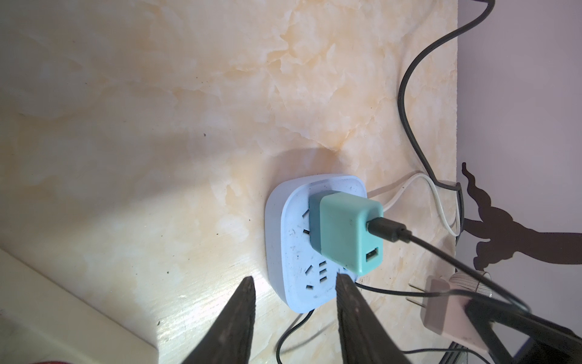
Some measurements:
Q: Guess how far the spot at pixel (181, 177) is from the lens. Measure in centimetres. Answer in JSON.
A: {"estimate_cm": 13}
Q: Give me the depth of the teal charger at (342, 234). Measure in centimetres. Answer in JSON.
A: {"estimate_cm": 13}
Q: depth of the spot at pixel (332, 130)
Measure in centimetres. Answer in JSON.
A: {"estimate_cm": 20}
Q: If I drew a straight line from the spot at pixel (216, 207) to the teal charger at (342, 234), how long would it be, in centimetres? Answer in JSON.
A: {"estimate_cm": 9}
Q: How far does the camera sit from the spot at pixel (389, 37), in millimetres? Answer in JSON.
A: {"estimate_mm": 247}
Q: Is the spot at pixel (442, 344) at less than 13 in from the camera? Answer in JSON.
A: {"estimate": false}
